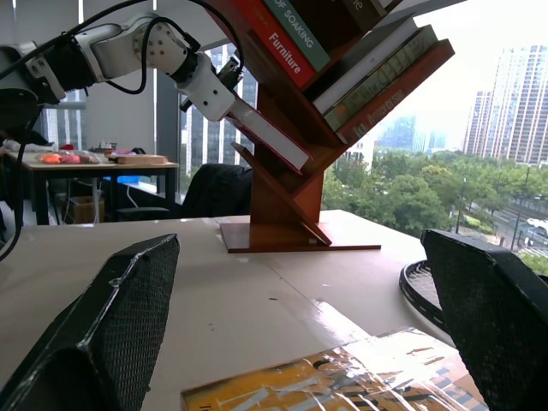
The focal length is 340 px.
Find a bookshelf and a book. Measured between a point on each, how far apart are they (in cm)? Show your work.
Bookshelf: pixel (286, 197), depth ≈ 55.6 cm
Book: pixel (423, 40), depth ≈ 50.7 cm
Offset across the image ≈ 31.3 cm
Depth offset = 55.6 - 50.7 = 4.9 cm
Distance = √(offset across the image² + depth offset²) = √(31.3² + 4.9²) = 31.7 cm
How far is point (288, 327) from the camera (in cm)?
34.7
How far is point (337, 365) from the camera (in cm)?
25.9
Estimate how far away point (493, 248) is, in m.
0.075
